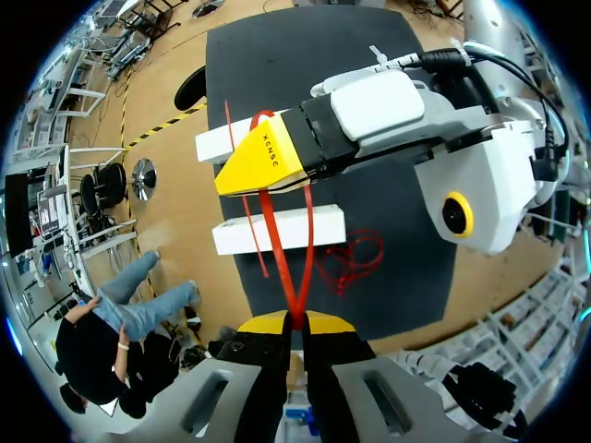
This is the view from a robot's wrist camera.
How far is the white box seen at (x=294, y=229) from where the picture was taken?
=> 38.7 cm
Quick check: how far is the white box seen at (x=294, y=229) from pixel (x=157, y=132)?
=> 164.1 cm
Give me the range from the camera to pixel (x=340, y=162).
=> 7.9 cm
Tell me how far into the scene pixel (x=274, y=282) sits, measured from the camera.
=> 54.3 cm
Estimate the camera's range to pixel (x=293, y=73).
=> 39.6 cm
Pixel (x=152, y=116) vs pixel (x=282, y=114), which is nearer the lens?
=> pixel (x=282, y=114)
